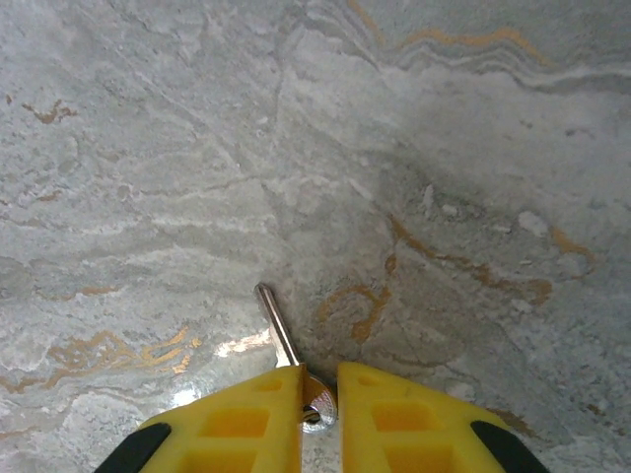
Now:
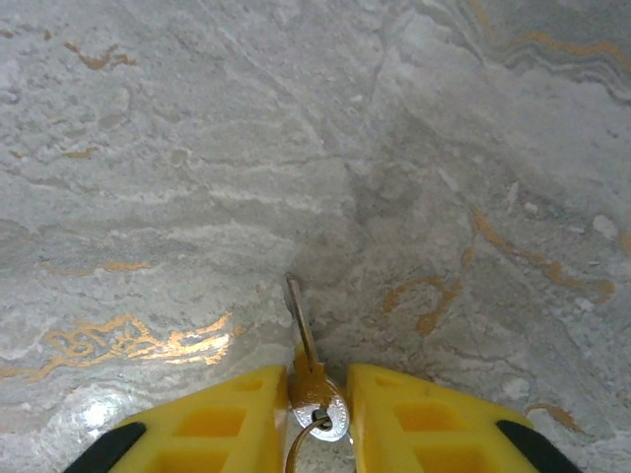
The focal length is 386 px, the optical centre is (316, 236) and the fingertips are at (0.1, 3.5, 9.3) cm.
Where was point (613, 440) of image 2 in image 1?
[574, 446]
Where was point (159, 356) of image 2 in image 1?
[136, 366]
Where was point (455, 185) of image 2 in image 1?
[369, 194]
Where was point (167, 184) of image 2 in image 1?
[118, 217]
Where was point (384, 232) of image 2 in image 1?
[307, 245]
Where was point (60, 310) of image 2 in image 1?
[56, 330]
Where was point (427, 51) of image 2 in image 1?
[321, 65]
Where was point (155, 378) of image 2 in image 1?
[136, 386]
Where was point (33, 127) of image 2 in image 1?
[11, 178]
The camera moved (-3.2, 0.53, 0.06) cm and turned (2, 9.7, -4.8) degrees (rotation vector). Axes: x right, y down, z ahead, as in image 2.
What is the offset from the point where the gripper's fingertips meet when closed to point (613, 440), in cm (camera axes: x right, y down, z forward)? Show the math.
Match in image 1: (574, 446)
Lens distortion: small
With the camera's turn undone = (574, 446) rotated by (-2, -9.7, 4.8) degrees = (475, 461)
Disparity in x = 475 - 613 = -138 px
Pixels from centre = 475 - 316 = 159 px
Depth = (focal length · move right - pixels from centre · move ahead) / disparity = (386 · (-3.2) - 159 · 0.06) / (-138) = (-1235.2 - 9.54) / (-138) = -1244.74 / (-138) = 9.0 cm
Right of the camera = (x - centre x) · depth / focal length = (613 - 316) · 9.0 / 386 = 6.9 cm
Down from the camera = (y - centre y) · depth / focal length = (440 - 236) · 9.0 / 386 = 4.8 cm
Offset = (right, down, depth) - fingertips = (6.9, 4.8, 9.0) - (0.1, 3.5, 9.3) = (6.8, 1.3, -0.3) cm
Between the fingers? no
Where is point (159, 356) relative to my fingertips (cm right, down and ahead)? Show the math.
Match in image 1: (136, 366)
Lens distortion: small
With the camera's turn undone = (136, 366) rotated by (-2, -9.7, 4.8) degrees = (33, 376)
Disparity in x = 33 - 159 = -126 px
Pixels from centre = 33 - 316 = -283 px
Depth = (focal length · move right - pixels from centre · move ahead) / disparity = (386 · (-3.2) - (-283) · 0.06) / (-126) = (-1235.2 - (-16.98)) / (-126) = -1218.22 / (-126) = 9.7 cm
Right of the camera = (x - centre x) · depth / focal length = (159 - 316) · 9.7 / 386 = -3.9 cm
Down from the camera = (y - centre y) · depth / focal length = (356 - 236) · 9.7 / 386 = 3.0 cm
Offset = (right, down, depth) - fingertips = (-3.9, 3.0, 9.7) - (0.1, 3.5, 9.3) = (-4.0, -0.5, 0.4) cm
Between the fingers? maybe
